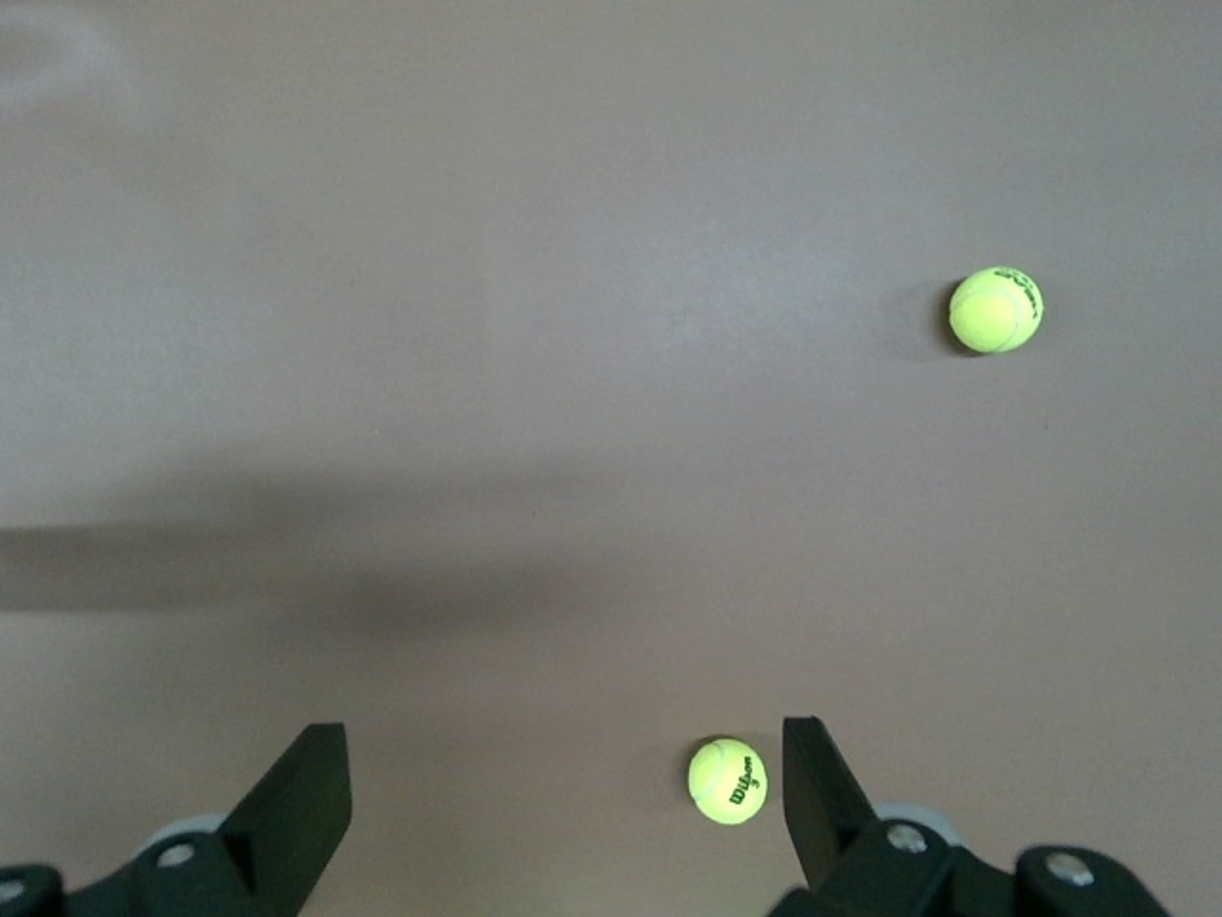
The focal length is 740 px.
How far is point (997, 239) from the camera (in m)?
0.615
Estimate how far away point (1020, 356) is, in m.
0.628
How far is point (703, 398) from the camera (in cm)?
63.9
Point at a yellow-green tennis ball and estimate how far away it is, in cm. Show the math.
Position in the image: (995, 304)
Endpoints: (983, 272), (1009, 350)
Span in the image = √((1009 - 983)² + (350 - 272)²) = 82 px
True span ≈ 6.5 cm
Depth = focal length · true span / span in the image = 740 · 6.5 / 82 = 58.7 cm
